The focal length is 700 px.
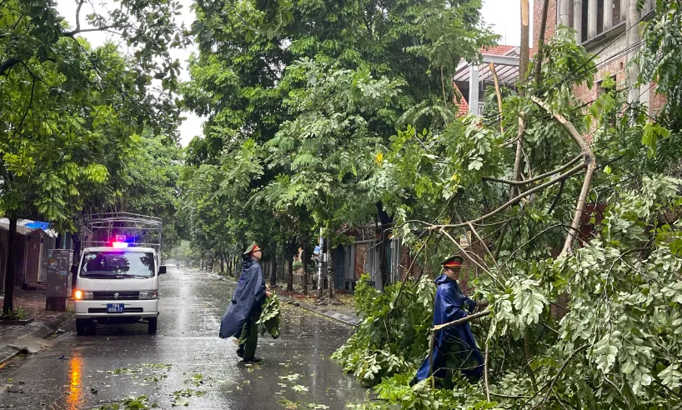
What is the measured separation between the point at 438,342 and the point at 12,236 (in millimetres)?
13753

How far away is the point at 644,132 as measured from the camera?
25.5 feet

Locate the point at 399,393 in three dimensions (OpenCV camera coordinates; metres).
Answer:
(0.58, 1.87, 6.88)

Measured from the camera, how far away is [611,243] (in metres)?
6.09

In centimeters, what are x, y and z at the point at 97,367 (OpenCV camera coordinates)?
(-391, 260, 1115)

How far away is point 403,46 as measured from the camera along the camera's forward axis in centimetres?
2089

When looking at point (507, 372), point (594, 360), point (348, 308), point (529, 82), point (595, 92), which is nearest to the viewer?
point (594, 360)

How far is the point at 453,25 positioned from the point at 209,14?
6.66m

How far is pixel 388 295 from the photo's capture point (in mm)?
10500

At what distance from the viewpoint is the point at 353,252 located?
1508 inches

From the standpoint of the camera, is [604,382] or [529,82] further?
[529,82]

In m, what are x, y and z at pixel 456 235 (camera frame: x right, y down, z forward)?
(1.72, 0.45, 10.38)

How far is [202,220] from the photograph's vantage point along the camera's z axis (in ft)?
218

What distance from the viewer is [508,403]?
699 centimetres

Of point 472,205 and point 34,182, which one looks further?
point 34,182

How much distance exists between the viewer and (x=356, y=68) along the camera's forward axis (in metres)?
20.3

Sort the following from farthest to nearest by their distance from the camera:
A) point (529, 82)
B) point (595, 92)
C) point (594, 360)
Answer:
point (595, 92)
point (529, 82)
point (594, 360)

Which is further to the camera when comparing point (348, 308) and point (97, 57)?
point (348, 308)

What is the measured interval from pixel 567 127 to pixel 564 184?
57.5 inches

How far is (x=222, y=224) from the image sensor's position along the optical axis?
5675 cm

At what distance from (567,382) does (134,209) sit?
3935cm

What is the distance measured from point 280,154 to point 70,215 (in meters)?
9.56

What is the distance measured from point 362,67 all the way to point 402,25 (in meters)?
2.25
